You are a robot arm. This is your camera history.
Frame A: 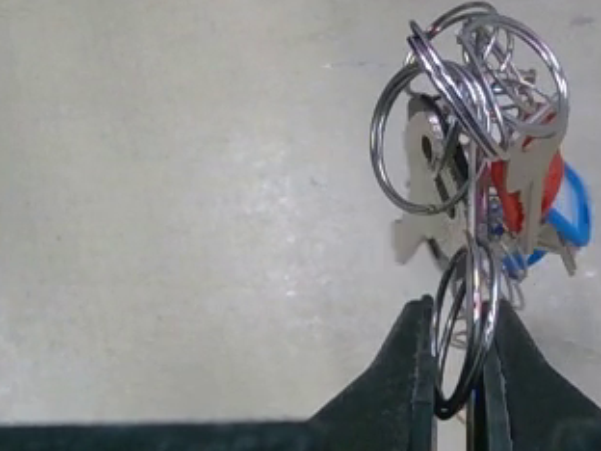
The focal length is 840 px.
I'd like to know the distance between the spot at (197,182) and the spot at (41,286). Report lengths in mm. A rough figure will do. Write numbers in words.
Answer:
Sixty-five millimetres.
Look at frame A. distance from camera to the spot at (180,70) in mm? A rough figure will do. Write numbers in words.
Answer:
Three hundred fifty-nine millimetres.
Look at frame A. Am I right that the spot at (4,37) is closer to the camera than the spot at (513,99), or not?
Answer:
Nope.
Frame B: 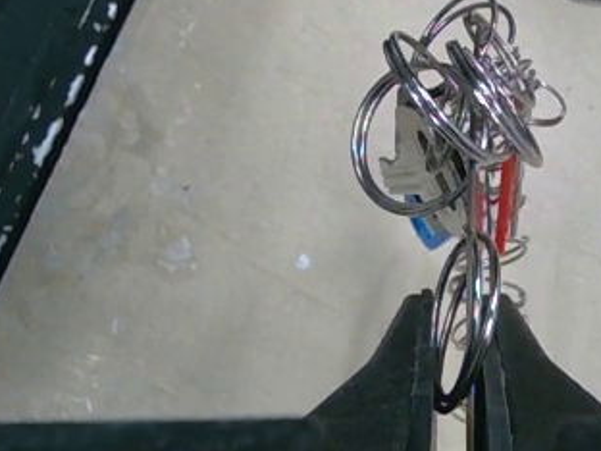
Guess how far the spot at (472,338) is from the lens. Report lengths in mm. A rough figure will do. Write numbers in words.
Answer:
One hundred fifteen millimetres.
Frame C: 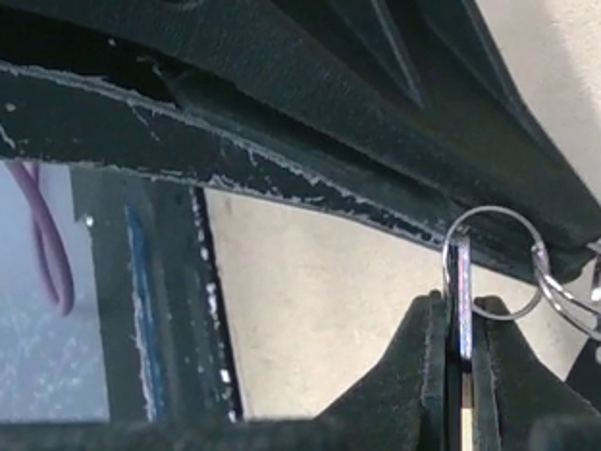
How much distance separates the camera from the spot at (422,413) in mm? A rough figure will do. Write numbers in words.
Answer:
Eighty-nine millimetres.
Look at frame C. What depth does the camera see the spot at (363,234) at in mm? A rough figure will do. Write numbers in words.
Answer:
Three hundred seventeen millimetres.
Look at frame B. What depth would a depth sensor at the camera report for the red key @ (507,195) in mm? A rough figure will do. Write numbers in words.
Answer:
One hundred twenty-one millimetres.
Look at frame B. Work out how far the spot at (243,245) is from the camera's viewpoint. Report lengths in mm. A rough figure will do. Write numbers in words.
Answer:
Three hundred thirteen millimetres.
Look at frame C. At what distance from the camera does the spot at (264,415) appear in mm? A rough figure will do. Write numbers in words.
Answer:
Three hundred sixty-eight millimetres.
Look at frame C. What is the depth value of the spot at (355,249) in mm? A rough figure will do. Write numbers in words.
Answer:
Three hundred twenty millimetres.
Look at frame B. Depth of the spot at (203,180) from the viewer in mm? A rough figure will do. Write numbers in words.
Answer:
Three hundred twenty-one millimetres.
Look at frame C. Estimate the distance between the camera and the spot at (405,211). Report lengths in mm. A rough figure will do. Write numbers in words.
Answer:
One hundred thirty-seven millimetres.
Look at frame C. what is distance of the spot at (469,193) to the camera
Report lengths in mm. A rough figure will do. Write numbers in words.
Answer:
One hundred thirty-two millimetres.
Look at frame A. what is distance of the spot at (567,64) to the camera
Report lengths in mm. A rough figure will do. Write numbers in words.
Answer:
Three hundred forty millimetres.
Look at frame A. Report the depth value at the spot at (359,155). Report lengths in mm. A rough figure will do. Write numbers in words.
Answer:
Three hundred thirty-three millimetres.
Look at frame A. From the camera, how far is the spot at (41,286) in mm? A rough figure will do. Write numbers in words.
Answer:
Three hundred twenty-five millimetres.
